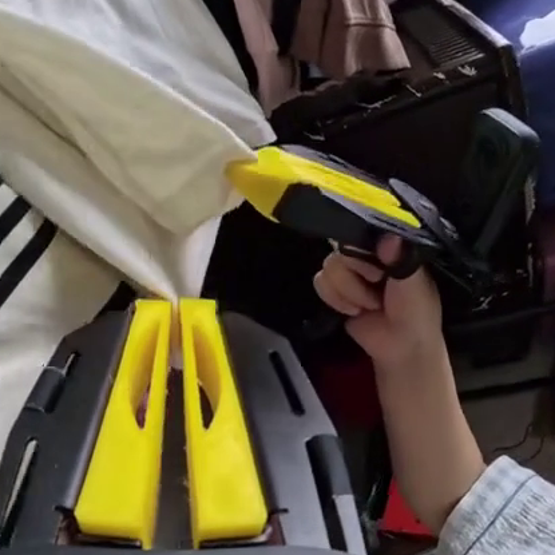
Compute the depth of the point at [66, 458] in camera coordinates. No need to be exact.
It's about 6 centimeters away.
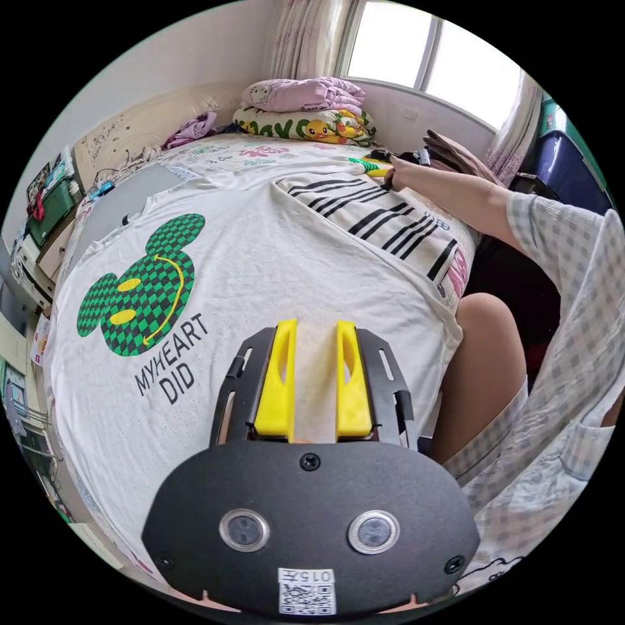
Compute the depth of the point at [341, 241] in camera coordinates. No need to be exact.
It's about 26 centimeters away.
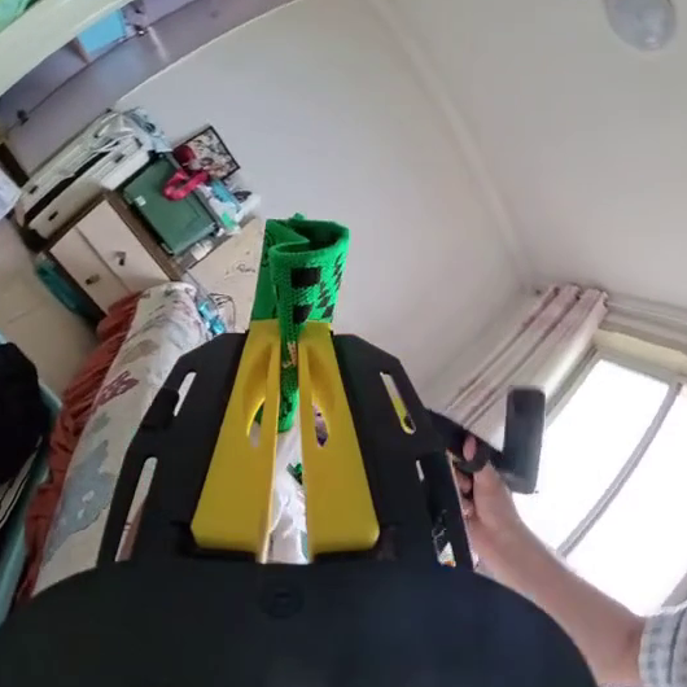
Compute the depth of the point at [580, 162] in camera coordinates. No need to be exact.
It's about 197 centimeters away.
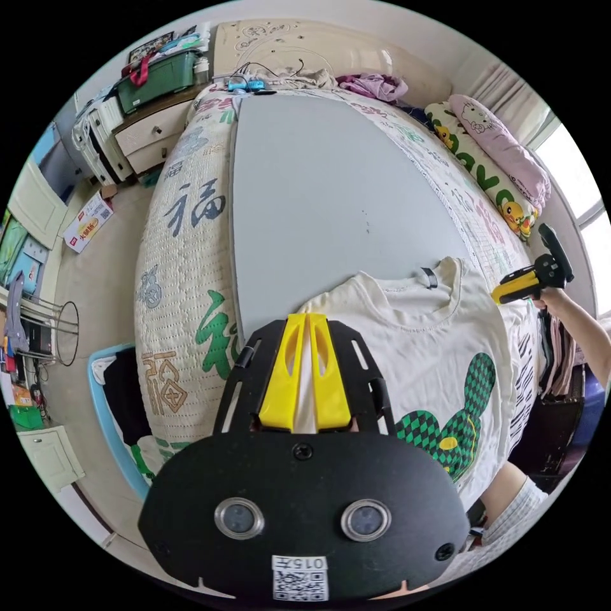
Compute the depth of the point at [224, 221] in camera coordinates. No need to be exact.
It's about 22 centimeters away.
